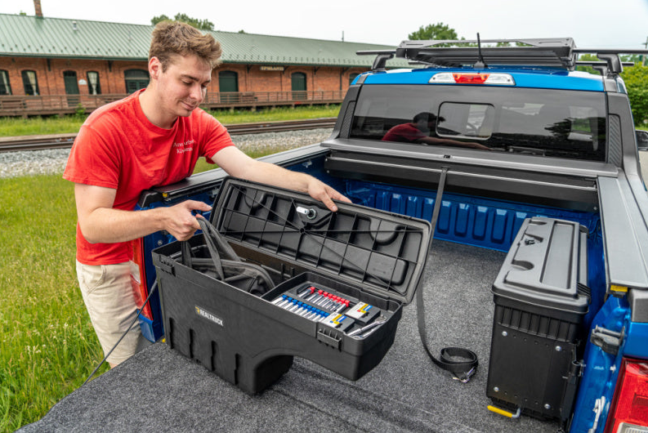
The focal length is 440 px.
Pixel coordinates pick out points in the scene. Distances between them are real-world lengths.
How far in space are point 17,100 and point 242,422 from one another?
27.4 metres

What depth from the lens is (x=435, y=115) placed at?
3300 mm

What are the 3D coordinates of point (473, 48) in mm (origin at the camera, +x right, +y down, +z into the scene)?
(1167, -1311, 3403)

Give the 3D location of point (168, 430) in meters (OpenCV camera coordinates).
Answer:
(-0.57, 0.79, 1.60)

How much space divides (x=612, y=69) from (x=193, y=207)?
2.96m

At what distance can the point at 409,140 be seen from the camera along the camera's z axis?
3.41m

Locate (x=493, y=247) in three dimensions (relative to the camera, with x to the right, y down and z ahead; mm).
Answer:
(1314, 237, 3370)

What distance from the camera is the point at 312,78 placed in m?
33.7

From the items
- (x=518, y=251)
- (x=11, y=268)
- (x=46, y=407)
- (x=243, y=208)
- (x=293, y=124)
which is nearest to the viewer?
(x=518, y=251)

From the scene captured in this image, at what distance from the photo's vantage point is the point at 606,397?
1262 mm

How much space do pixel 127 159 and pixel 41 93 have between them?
27951 mm

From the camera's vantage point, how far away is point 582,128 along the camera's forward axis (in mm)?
2805

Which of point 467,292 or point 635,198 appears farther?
point 467,292

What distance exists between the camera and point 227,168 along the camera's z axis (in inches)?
114

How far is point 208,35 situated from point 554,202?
2.28 m

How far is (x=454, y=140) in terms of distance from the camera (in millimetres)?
3247

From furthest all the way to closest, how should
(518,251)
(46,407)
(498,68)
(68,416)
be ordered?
(498,68)
(46,407)
(518,251)
(68,416)

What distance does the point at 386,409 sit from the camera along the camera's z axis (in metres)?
1.80

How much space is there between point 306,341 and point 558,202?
201cm

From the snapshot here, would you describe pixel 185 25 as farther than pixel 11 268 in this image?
No

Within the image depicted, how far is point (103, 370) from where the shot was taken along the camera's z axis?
10.3 feet

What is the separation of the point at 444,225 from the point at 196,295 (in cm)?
227
